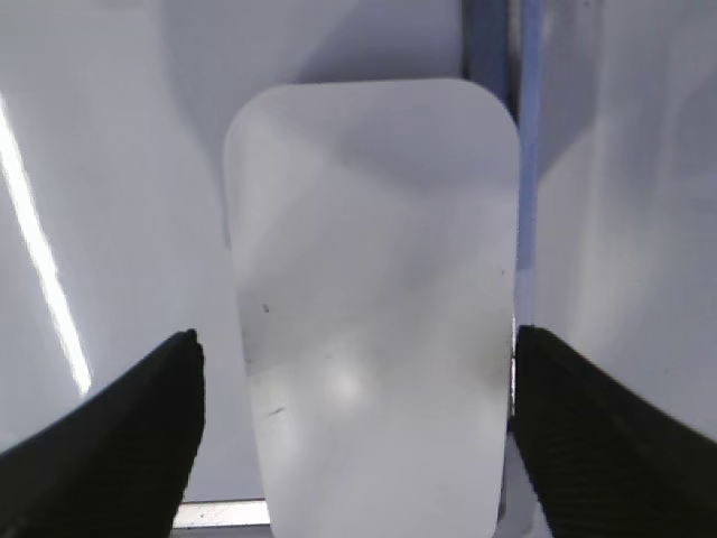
Which has the larger distance to the camera, the point at (466, 331) or the point at (603, 243)?
(A) the point at (603, 243)
(B) the point at (466, 331)
(A)
Judging from the image, how far is the point at (504, 485) from the point at (120, 102)?
(A) 27.6 centimetres
(B) 16.3 centimetres
(B)
I need to know: is the point at (66, 487) nearer the camera than the point at (120, 102) is?
(A) Yes
(B) No
(A)
Work out how far the point at (504, 485) is from the camera's viewpoint.
(A) 17.9 centimetres
(B) 8.2 centimetres
(A)
How far does the point at (58, 126) lie from the point of view of this shot?
(A) 7.5 centimetres
(B) 3.7 centimetres
(C) 15.1 centimetres
(C)
